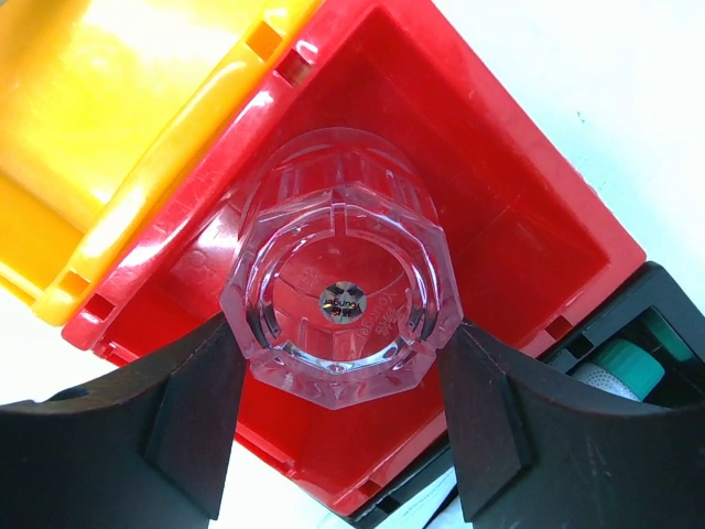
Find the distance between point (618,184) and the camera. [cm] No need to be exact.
20cm
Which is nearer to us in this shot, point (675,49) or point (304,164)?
point (304,164)
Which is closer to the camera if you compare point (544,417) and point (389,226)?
point (544,417)
